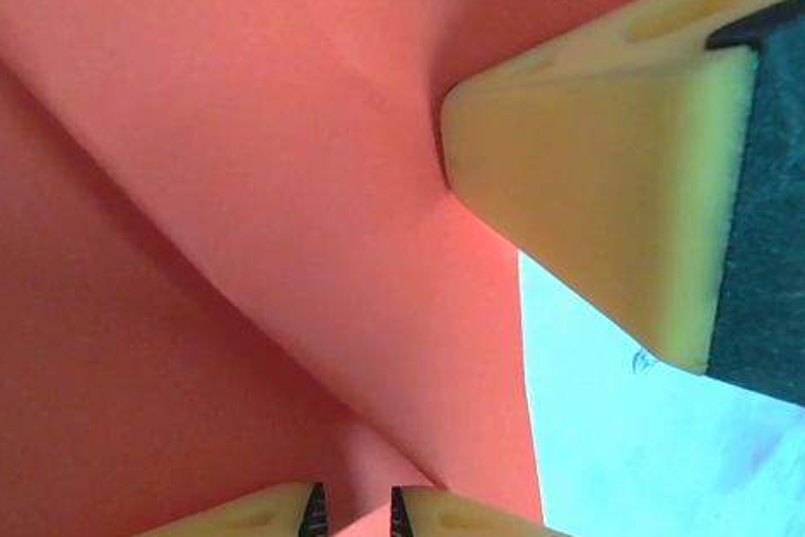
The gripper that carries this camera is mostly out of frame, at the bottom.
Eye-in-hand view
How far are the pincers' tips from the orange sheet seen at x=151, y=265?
~4.5cm
